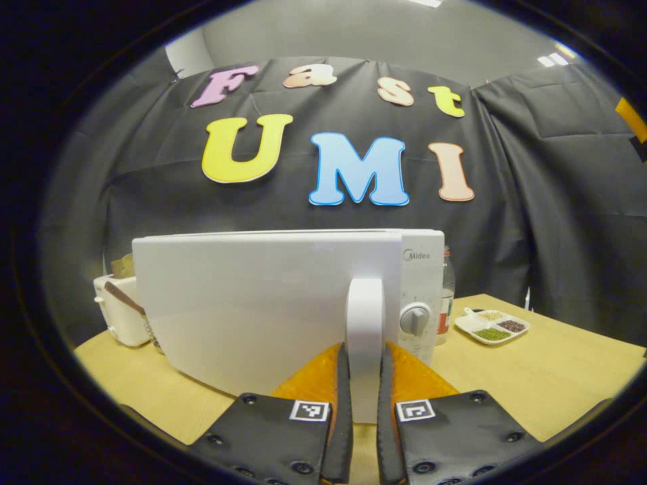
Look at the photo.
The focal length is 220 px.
depth from camera for the point at (406, 209)
(in millimetres) No need to be exact. Spell it out.
Answer: Seven hundred forty-five millimetres.
distance camera the point at (515, 140)
(in millimetres) No need to be exact. Spell it out.
Answer: Six hundred forty-nine millimetres.
closer to camera: the point at (485, 203) or the point at (233, 302)?
Answer: The point at (233, 302).
How far is the point at (233, 302) away from the point at (226, 370) in millimetres? No need to be exact. Spell it out.
Answer: Ninety millimetres.
Depth of the point at (455, 199) from the viewer in millimetres? No need to be exact. Spell it out.
Answer: Seven hundred forty-eight millimetres.
checking depth order, the point at (438, 112) or the point at (226, 370) nearer the camera?
Answer: The point at (226, 370).
In three-dimensional space, how far apart are the point at (406, 209) and the point at (485, 203) in millimetres? No need to be exact. Spell it out.
Answer: Four hundred eleven millimetres.
